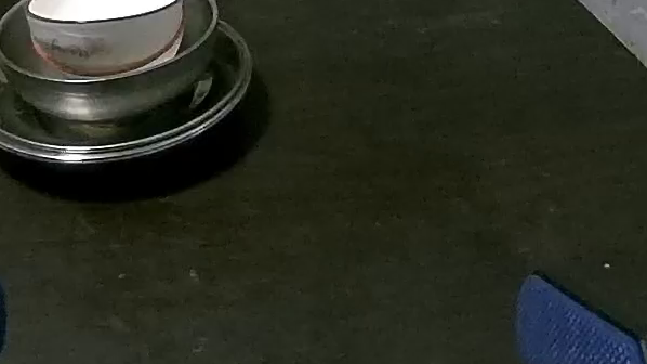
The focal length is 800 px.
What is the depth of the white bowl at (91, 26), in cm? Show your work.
Real size ~ 8.1 cm
Edge pixels: (32, 38), (182, 8)
Apparent size = sqrt((182 - 32)**2 + (38 - 8)**2) = 153 px
Depth = focal length * real size / apparent size = 800 * 8.1 / 153 = 42.4 cm
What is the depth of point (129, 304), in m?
0.33
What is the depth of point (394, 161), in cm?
41.6
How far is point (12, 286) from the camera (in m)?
0.34
